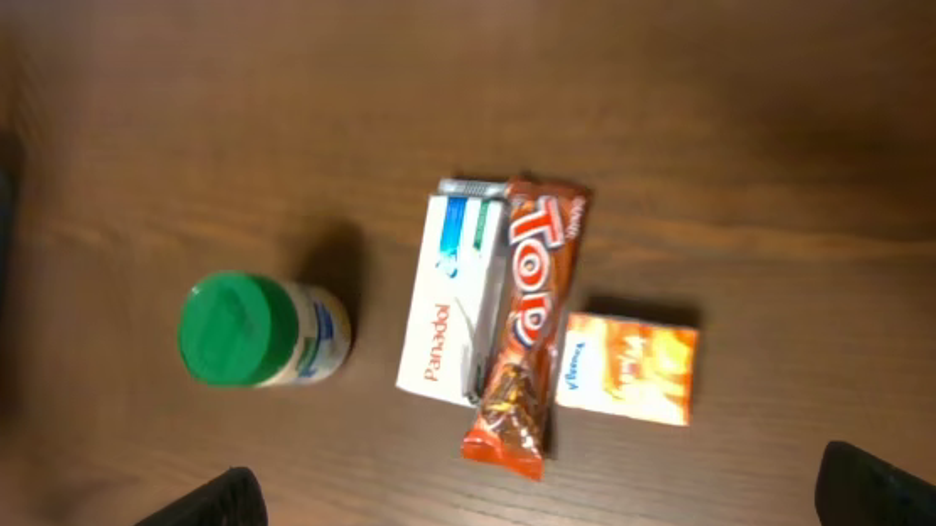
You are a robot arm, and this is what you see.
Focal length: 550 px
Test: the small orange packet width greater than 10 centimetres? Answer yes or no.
No
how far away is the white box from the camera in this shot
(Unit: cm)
33.4 centimetres
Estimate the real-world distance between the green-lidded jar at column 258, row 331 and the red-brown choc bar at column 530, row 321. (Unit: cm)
15.3 centimetres
